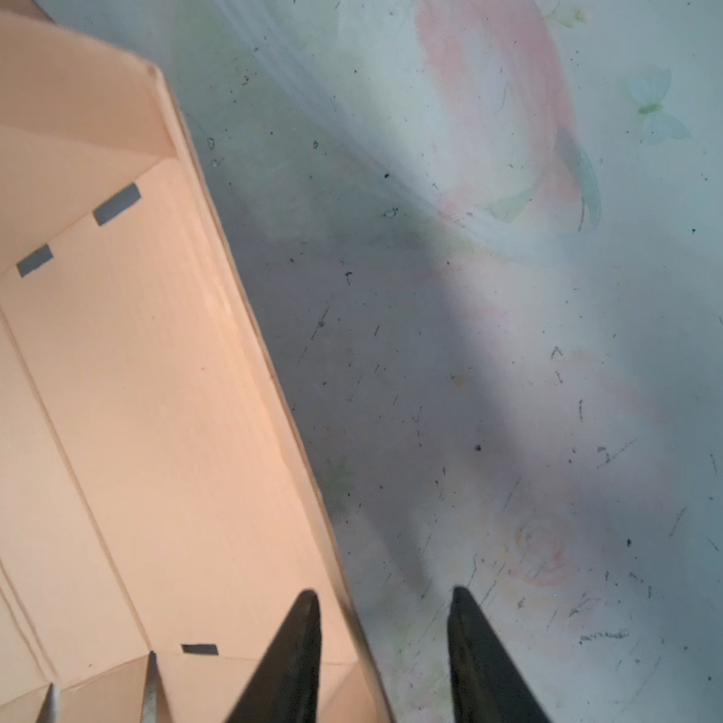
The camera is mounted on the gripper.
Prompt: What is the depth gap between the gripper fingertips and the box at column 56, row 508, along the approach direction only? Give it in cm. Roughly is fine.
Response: About 7 centimeters.

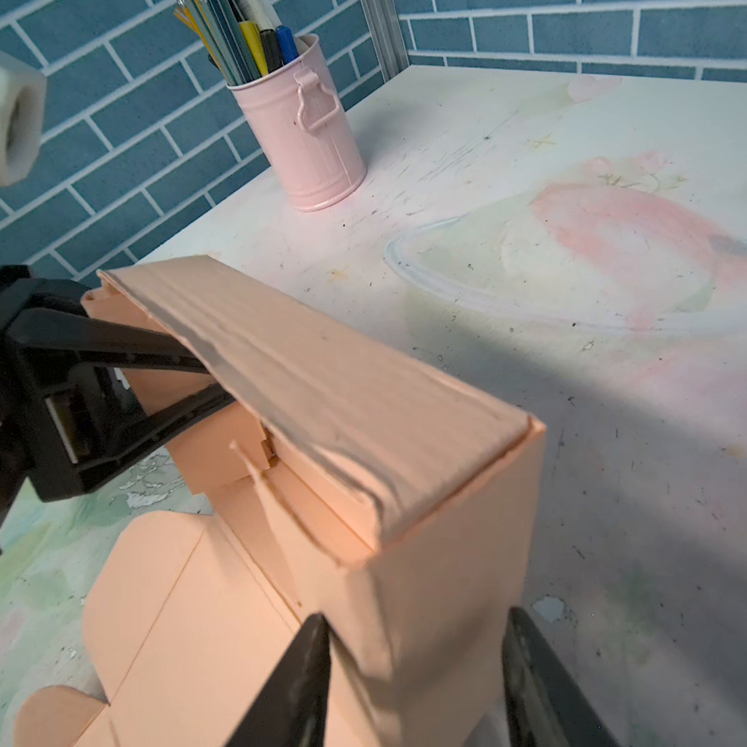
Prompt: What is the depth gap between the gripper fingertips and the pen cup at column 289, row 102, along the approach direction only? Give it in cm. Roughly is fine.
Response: About 39 centimeters.

